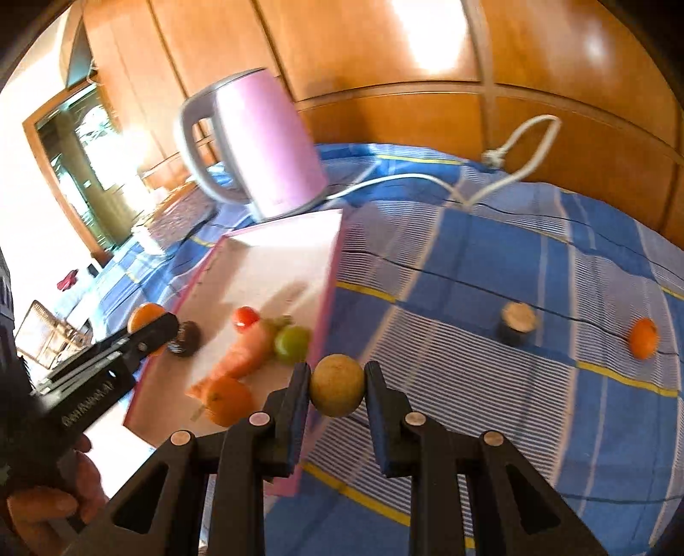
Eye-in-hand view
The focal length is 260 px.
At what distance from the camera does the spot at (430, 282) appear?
242mm

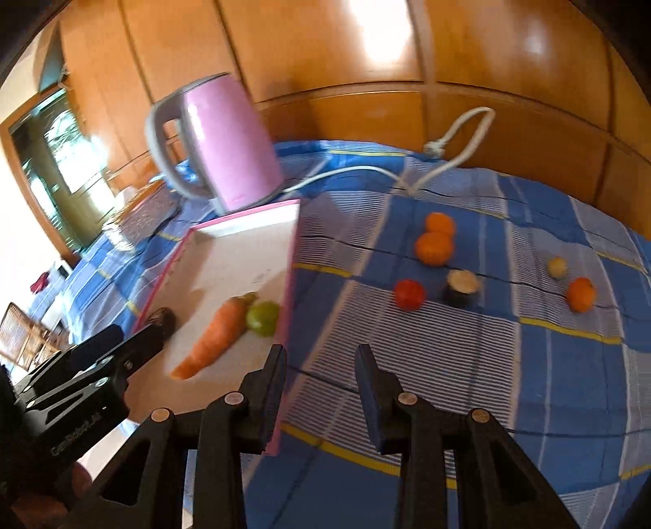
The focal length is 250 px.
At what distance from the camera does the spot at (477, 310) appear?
202mm

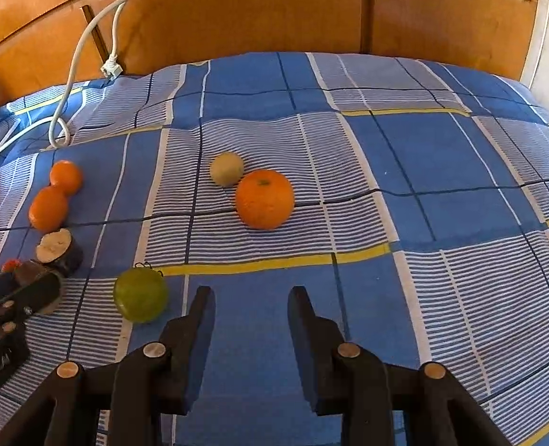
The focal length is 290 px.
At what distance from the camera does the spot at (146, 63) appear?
353mm

